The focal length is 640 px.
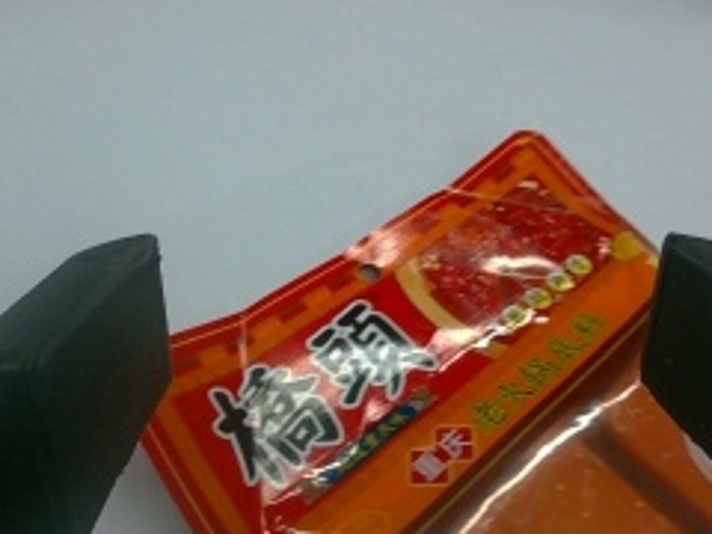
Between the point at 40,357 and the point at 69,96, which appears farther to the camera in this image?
the point at 69,96

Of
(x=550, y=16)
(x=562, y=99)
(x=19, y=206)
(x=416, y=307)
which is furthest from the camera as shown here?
(x=550, y=16)

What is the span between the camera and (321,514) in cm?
15.7

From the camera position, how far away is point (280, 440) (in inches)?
6.74

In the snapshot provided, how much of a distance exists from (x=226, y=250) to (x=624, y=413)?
0.446 feet

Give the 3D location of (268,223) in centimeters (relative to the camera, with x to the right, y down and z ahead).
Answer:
(-3.1, -1.5, 23.2)

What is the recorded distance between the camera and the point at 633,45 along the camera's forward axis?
0.334 meters

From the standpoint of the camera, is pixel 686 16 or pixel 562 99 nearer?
pixel 562 99

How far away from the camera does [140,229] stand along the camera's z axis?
0.224m

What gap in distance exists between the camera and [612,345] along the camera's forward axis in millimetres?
194

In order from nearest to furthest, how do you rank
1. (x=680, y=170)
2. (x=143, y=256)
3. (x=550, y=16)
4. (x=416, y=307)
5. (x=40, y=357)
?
1. (x=40, y=357)
2. (x=143, y=256)
3. (x=416, y=307)
4. (x=680, y=170)
5. (x=550, y=16)

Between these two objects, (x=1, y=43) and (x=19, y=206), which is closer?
(x=19, y=206)

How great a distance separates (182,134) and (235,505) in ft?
0.509

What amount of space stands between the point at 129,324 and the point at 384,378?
0.366 ft

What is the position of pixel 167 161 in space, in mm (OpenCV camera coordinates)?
(-71, -40, 247)

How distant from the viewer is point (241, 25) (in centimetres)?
31.2

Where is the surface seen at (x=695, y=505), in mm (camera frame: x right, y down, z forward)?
(87, 61, 159)

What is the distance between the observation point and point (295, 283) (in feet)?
0.678

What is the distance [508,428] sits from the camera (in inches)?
6.80

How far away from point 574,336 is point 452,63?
16.2 centimetres

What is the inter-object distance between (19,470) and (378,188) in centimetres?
19.4

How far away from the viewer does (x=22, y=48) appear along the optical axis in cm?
28.3

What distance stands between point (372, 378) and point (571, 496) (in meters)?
0.062
